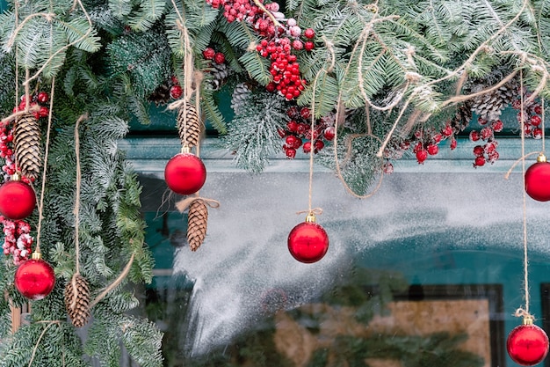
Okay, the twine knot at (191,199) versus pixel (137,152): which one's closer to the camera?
twine knot at (191,199)
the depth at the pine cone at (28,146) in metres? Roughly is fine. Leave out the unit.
1.3
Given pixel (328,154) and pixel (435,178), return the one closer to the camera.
pixel (328,154)
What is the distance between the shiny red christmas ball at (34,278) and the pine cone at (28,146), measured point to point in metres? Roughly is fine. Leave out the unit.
0.2
